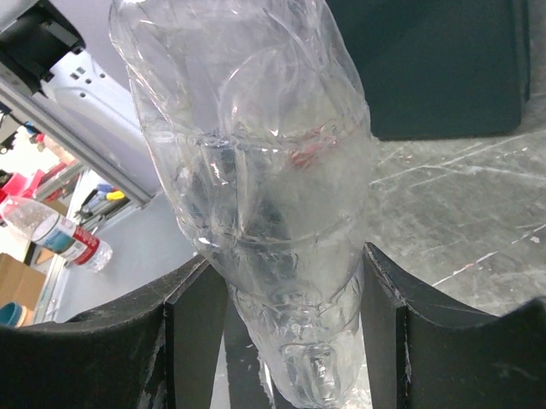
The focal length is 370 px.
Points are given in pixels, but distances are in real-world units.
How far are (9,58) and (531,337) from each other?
1.768 ft

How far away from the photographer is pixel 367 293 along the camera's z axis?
0.397ft

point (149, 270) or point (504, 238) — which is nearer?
point (504, 238)

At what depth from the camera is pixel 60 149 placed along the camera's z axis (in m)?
1.28

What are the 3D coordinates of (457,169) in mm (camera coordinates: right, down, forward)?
(236, -44, 450)

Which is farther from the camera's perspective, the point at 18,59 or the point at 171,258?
the point at 171,258

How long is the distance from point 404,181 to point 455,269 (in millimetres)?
152

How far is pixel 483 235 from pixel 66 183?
1259mm

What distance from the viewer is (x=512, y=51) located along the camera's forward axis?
1.156 ft

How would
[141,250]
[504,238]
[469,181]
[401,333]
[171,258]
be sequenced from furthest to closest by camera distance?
[141,250] > [171,258] > [469,181] > [504,238] > [401,333]

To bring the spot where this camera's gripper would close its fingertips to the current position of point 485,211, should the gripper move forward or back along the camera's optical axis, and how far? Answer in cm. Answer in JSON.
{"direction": "forward", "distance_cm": 24.6}

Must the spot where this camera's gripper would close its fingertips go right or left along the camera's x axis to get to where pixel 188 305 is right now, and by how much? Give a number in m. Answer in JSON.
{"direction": "left", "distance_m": 0.031}

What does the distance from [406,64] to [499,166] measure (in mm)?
166

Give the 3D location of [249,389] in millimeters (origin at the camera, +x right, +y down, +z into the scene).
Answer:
(-26, 210, 423)

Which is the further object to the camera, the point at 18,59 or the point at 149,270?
the point at 149,270

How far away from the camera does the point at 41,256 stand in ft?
10.83

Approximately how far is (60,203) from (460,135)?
1.23 m

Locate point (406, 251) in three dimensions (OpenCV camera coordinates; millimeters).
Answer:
(157, 56, 422)

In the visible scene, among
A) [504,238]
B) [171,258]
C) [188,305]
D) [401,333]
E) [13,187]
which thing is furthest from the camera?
[13,187]

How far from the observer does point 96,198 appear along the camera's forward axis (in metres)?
1.02

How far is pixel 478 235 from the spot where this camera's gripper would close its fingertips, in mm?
319

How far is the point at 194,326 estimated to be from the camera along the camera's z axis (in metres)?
0.10

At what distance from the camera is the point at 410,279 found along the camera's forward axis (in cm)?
9.6

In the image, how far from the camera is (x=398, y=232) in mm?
444

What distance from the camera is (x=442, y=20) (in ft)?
1.16

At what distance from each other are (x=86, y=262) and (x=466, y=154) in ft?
2.36

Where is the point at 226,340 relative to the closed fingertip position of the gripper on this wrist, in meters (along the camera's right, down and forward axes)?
(-0.068, 0.157, 0.335)
